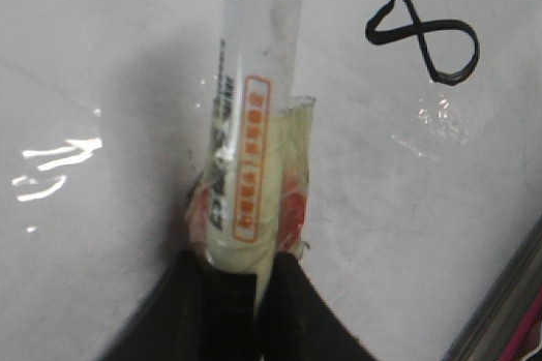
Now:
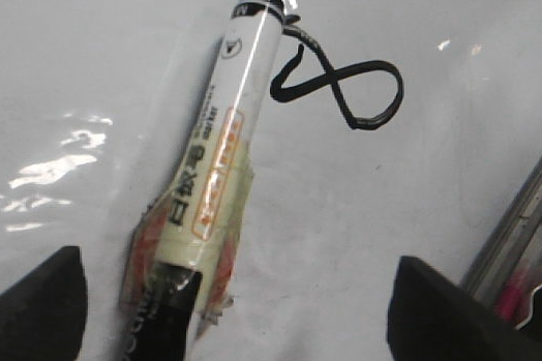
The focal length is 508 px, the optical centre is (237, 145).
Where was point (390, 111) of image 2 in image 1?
[467, 70]
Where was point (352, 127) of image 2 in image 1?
[433, 80]
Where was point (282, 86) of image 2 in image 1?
[376, 29]
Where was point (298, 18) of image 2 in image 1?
out of view
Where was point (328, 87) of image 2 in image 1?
[415, 37]
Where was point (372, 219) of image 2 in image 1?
[447, 171]
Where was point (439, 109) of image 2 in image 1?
[508, 76]
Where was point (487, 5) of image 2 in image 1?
out of view
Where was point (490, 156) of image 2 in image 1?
out of view
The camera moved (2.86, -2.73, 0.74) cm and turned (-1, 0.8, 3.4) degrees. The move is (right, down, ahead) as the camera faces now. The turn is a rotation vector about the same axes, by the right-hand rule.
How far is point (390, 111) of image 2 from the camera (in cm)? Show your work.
Same point in image 1: (467, 70)
Lens distortion: small
Corrected for the turn = (467, 70) rotated by (1, -0.8, -3.4) degrees = (454, 48)
Parallax in x = 454 - 390 = 64 px
Pixels from centre = 454 - 237 = 217 px
Depth = (focal length × move right - pixels from centre × move ahead) / parallax = (508 × 2.86 - 217 × 0.74) / 64 = (1452.88 - 160.58) / 64 = 1292.3 / 64 = 20.2 cm
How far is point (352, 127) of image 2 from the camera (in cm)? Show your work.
Same point in image 1: (433, 80)
Lens distortion: small
Corrected for the turn = (433, 80) rotated by (1, -0.8, -3.4) degrees = (421, 60)
Parallax in x = 421 - 352 = 69 px
Pixels from centre = 421 - 237 = 184 px
Depth = (focal length × move right - pixels from centre × move ahead) / parallax = (508 × 2.86 - 184 × 0.74) / 69 = (1452.88 - 136.16) / 69 = 1316.72 / 69 = 19.1 cm
